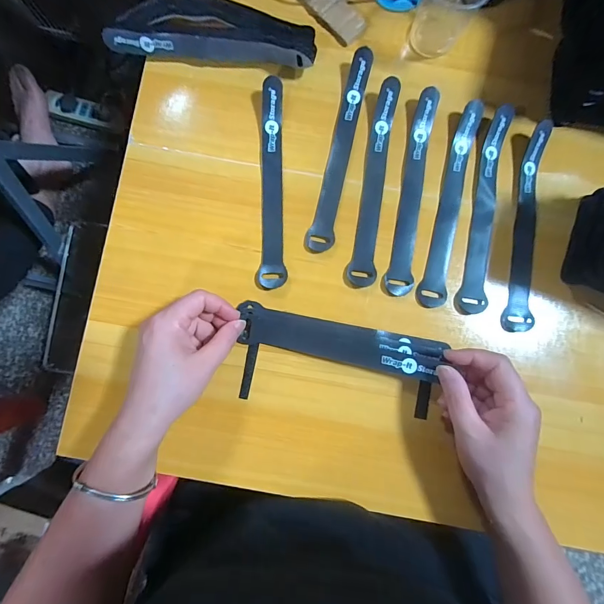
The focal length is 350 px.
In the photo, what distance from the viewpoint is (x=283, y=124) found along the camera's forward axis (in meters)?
0.360

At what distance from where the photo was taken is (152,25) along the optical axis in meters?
0.352

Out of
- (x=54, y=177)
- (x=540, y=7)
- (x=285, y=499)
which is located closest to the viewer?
(x=285, y=499)

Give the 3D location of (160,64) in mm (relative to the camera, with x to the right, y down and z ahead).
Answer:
(-146, -245, 364)

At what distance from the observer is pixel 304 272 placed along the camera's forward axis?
1.104ft

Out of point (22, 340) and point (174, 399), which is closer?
point (174, 399)

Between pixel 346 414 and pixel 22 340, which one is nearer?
pixel 346 414

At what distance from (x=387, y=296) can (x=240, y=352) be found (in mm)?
147

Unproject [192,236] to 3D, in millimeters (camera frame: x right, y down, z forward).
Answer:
(-106, -64, 343)

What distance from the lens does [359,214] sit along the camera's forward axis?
0.345m

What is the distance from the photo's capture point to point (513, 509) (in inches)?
10.34

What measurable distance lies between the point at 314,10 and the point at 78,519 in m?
0.513

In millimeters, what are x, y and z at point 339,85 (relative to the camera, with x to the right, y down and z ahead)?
(39, -224, 367)

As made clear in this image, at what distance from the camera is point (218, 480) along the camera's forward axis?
312mm

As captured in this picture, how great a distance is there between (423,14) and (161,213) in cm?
35.1

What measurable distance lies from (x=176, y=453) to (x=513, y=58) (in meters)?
0.520

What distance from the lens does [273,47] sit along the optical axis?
35.2 cm

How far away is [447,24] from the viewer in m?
0.379

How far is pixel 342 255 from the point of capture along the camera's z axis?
1.110ft

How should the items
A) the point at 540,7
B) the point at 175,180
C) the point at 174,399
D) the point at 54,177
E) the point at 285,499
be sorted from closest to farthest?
the point at 174,399, the point at 285,499, the point at 175,180, the point at 540,7, the point at 54,177

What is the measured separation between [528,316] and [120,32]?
48.7 centimetres

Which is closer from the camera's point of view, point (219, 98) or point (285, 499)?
point (285, 499)

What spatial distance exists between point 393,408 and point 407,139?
266 mm
